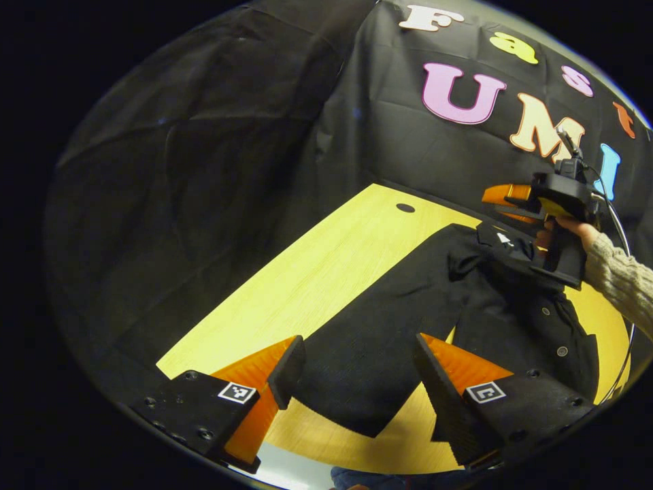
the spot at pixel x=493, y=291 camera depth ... 9.2 inches
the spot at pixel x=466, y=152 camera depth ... 22.2 inches
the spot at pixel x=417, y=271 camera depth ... 11.5 inches
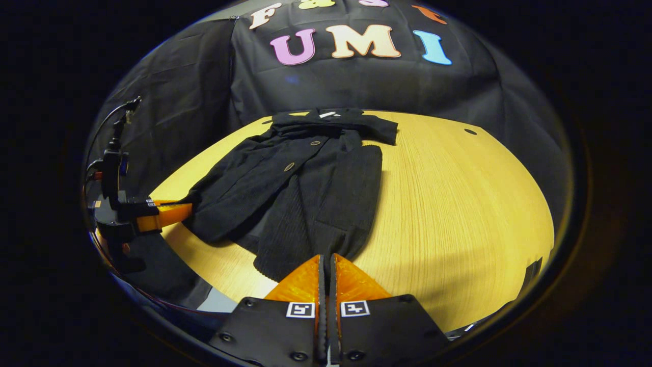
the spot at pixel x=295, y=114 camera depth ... 27.2 inches
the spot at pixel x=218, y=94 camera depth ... 27.8 inches
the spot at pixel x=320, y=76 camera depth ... 25.7 inches
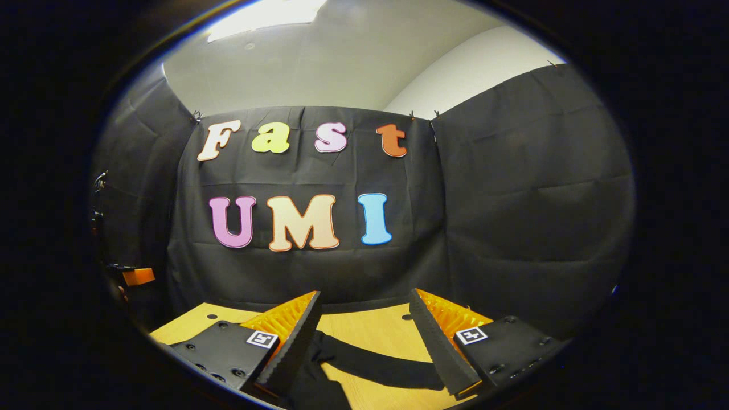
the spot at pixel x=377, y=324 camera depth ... 24.4 inches
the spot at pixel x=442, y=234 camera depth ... 42.1 inches
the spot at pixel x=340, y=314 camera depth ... 28.4 inches
